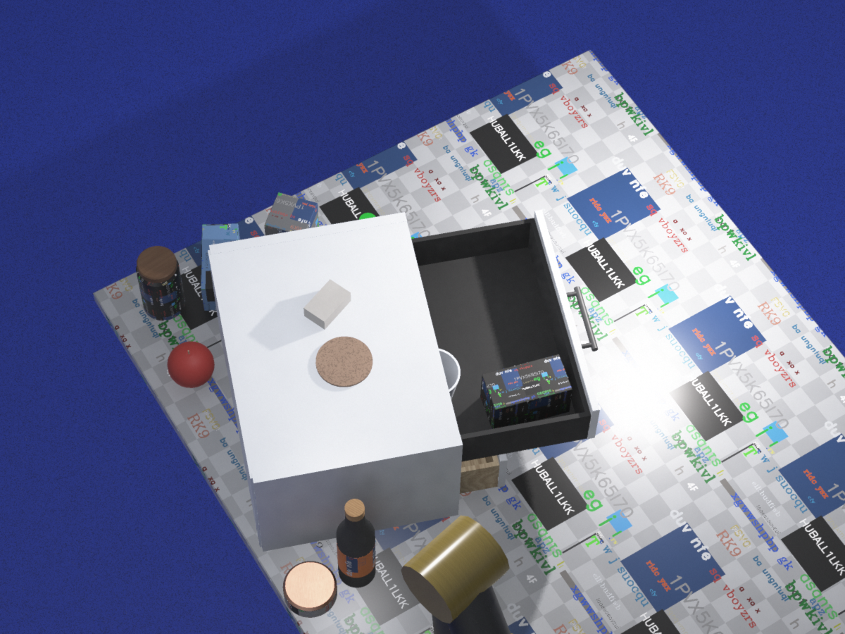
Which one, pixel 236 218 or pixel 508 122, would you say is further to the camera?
pixel 236 218

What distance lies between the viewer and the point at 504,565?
278.3 centimetres

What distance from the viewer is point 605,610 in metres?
3.175

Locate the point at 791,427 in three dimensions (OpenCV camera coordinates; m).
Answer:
(0.614, 0.185, 3.346)

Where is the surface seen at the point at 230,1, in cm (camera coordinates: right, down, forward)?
(-47.0, -77.2, 491.8)

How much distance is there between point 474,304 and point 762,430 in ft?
1.721

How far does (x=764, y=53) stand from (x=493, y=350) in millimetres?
1880

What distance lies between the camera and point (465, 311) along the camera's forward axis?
10.815ft

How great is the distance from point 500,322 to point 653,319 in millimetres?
315

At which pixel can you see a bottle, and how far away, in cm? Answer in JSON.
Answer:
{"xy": [355, 547], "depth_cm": 306.4}

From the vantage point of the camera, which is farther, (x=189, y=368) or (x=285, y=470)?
(x=189, y=368)

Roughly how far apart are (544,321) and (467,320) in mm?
126

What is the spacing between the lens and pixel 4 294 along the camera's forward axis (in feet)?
14.695

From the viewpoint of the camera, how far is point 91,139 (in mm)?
4700

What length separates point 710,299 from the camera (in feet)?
11.397

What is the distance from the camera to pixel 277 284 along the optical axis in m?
3.188

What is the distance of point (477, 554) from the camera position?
2758mm

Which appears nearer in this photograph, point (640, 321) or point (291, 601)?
point (291, 601)

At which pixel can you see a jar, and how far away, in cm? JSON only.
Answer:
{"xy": [160, 283], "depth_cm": 333.6}
